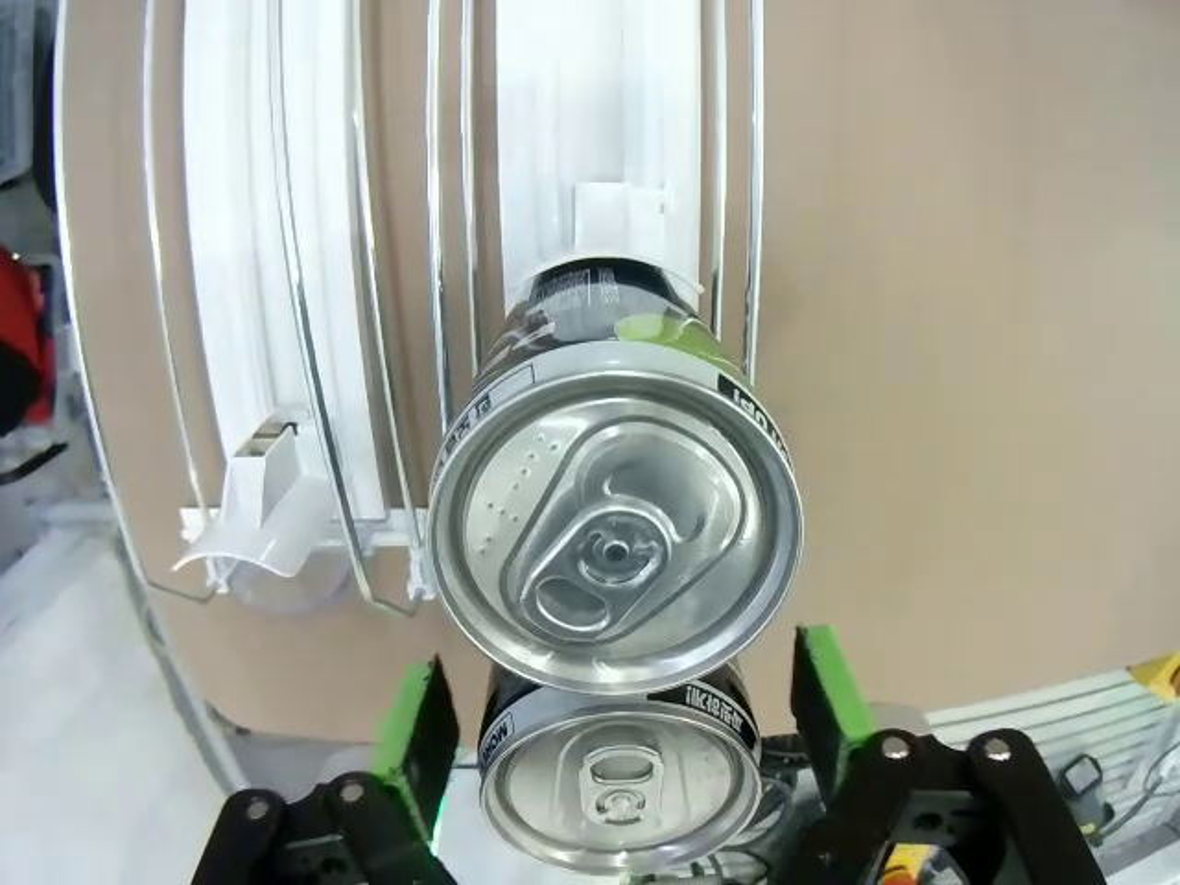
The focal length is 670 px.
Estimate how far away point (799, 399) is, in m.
0.242
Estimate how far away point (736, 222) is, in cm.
21.4
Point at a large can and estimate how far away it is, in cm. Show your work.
Position in the image: (616, 524)
Edges: (447, 606), (745, 383)
Size in pixels = √((745 - 447)² + (606 - 383)²) = 372 px
Physical size ≈ 5.4 cm
Distance = focal length × physical size / size in pixels = 670 × 5.4 / 372 = 9.7 cm
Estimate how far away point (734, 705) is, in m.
0.117
